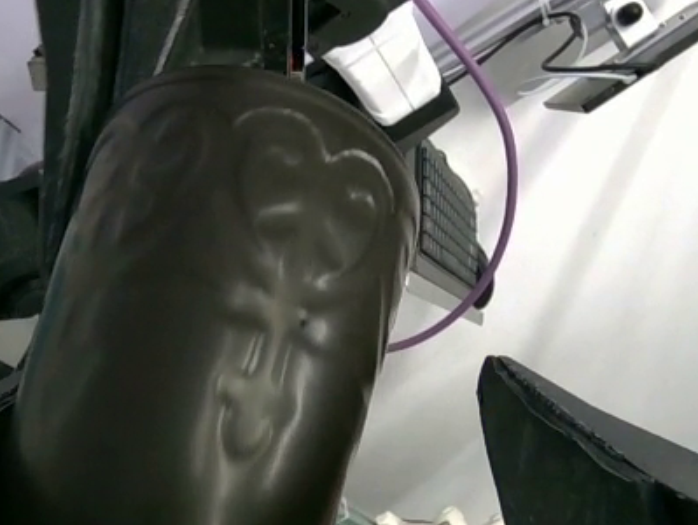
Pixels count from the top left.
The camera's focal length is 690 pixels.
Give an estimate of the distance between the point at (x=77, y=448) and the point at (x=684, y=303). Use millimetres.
1530 mm
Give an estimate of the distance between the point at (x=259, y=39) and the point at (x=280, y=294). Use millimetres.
100 mm
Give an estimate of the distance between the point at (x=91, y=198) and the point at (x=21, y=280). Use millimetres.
378 mm
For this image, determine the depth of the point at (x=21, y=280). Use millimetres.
444 mm
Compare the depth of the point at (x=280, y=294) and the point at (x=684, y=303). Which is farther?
the point at (x=684, y=303)
